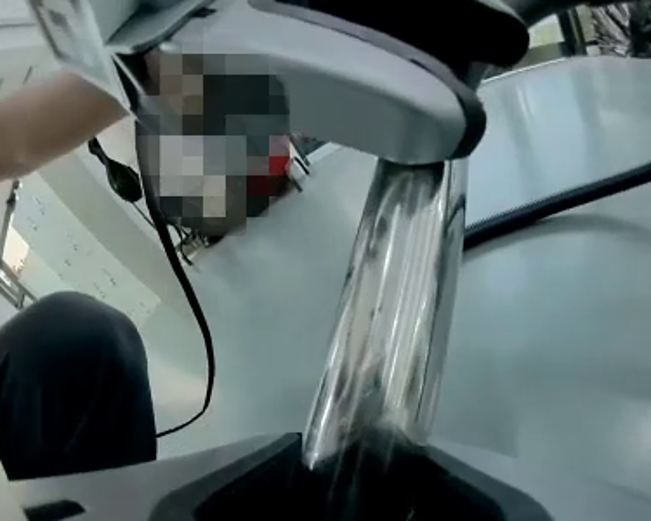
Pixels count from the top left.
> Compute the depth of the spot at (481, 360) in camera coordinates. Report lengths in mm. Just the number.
288
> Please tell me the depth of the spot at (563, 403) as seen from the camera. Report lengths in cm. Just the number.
19.0
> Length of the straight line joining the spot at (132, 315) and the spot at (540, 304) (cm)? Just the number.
260.7
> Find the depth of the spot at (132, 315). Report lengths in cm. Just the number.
197.6
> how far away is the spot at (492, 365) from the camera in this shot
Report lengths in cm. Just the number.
27.4
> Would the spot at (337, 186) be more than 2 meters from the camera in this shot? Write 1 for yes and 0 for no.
0
